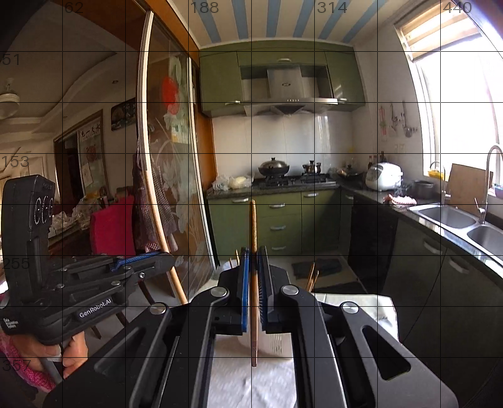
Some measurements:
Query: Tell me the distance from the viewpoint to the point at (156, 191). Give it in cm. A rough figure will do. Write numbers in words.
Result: ninety-five centimetres
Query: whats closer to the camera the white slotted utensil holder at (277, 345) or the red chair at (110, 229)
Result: the white slotted utensil holder
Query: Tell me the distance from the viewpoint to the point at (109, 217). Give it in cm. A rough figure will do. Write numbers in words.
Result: eighty-three centimetres
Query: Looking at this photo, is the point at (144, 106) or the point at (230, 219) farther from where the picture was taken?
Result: the point at (230, 219)
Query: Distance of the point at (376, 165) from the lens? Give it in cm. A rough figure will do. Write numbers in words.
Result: one hundred thirty-one centimetres
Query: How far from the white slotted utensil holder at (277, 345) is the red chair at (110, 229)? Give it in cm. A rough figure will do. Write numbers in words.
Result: ninety-nine centimetres
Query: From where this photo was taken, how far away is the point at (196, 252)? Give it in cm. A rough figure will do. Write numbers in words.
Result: one hundred forty-eight centimetres
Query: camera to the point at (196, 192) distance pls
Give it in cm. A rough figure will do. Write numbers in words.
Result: one hundred sixty-four centimetres
